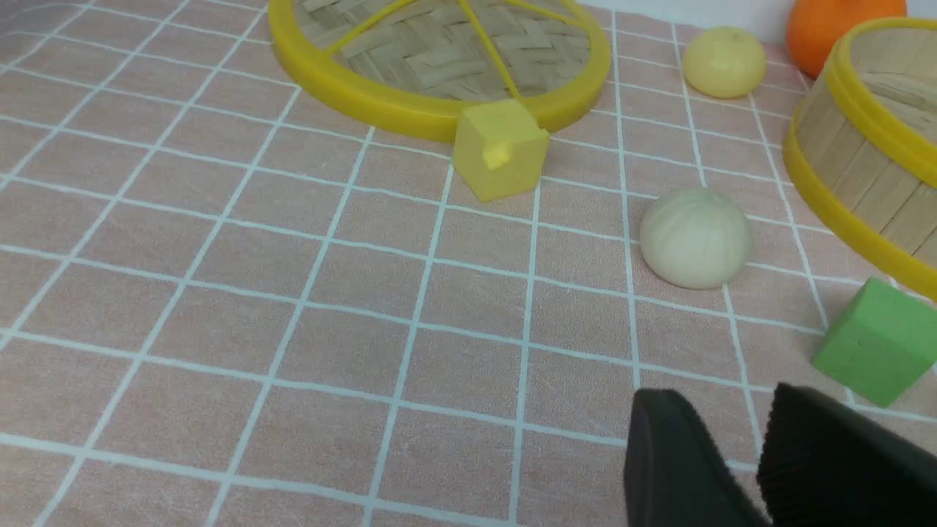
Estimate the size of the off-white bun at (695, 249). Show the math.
Physical size ~ 5.1 cm
Edges: (695, 188), (695, 289)
Apparent size = 289 - 188 = 101 px
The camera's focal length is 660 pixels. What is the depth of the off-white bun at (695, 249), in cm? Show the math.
Distance = focal length * physical size / apparent size = 660 * 5.1 / 101 = 33.3 cm
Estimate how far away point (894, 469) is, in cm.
9.1
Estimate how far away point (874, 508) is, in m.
0.09
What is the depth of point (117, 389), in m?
0.24
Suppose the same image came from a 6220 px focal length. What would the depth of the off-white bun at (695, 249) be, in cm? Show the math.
Distance = focal length * physical size / apparent size = 6220 * 5.1 / 101 = 314.1 cm
